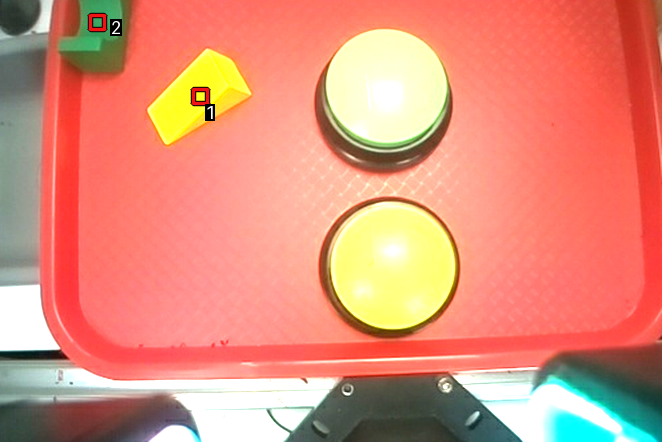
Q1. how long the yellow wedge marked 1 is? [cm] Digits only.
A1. 6.7

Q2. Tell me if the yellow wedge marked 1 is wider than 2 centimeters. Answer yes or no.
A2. Yes

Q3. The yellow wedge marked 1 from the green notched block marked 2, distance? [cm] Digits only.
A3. 9.6

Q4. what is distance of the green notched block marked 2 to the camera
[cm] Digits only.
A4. 28.3

